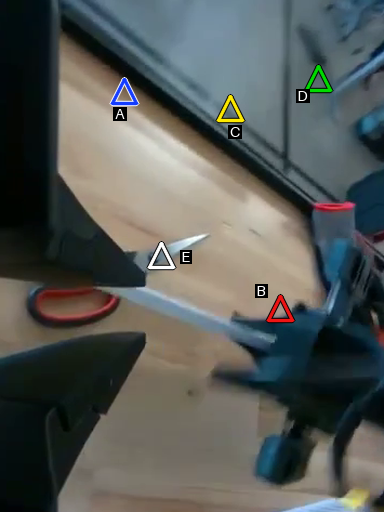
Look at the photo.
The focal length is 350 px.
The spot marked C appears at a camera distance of 7.7 ft.
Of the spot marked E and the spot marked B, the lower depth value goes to the spot marked E.
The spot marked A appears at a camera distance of 1.3 ft.
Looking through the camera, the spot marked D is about 11.6 ft away.
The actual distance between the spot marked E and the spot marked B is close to 0.6 ft.
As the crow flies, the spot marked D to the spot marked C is 5.7 ft.
